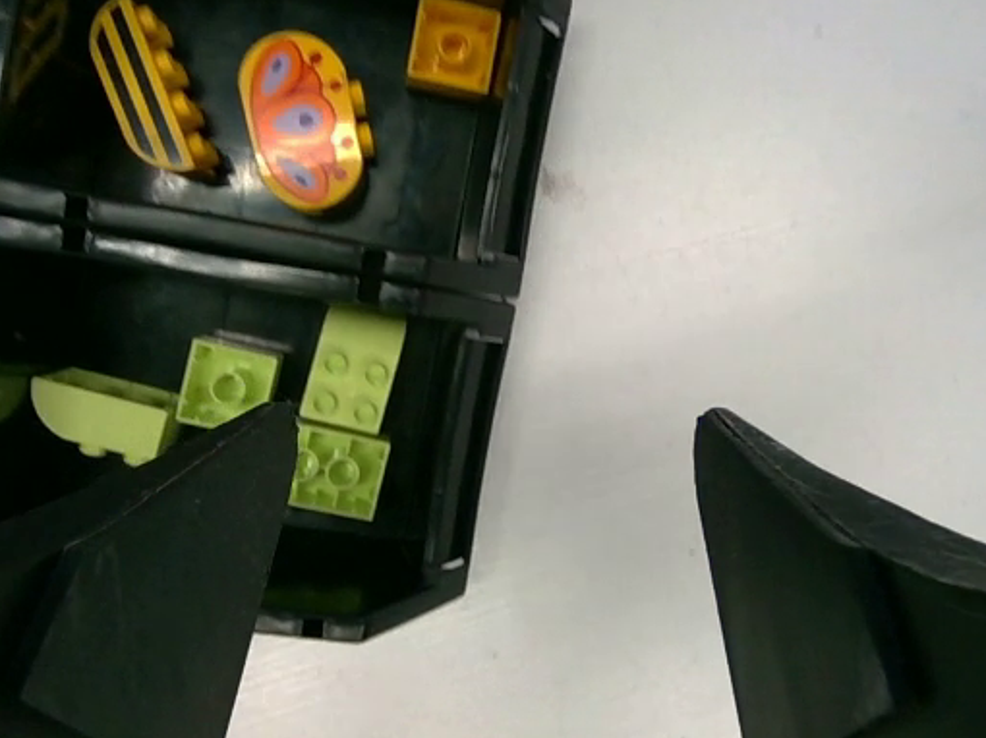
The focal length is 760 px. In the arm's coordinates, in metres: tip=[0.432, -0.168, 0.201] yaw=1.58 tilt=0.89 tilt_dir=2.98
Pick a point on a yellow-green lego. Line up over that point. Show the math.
Yellow-green lego: at (229, 377)
Where the gripper would land: (423, 371)
Gap right in the image ≈ -0.075 m
Gap up in the image ≈ 0.000 m
Image right, in the arm's axes = (cos(yaw), sin(yaw)) = (cos(1.58), sin(1.58)) = (-0.009, 1.000)
Image up, in the arm's axes = (-sin(yaw), cos(yaw)) = (-1.000, -0.009)
Move = gap right · image right + gap up · image up = -0.075 · (-0.009, 1.000) + 0.000 · (-1.000, -0.009) = (0.001, -0.075) m
Goal = tip + move = (0.432, -0.168) + (0.001, -0.075) = (0.433, -0.243) m
Distance to move = √(0.001² + (-0.075)²) = 0.075 m
Lined up before moving (within 0.02 m)? 0.075 ≥ 0.02, so no
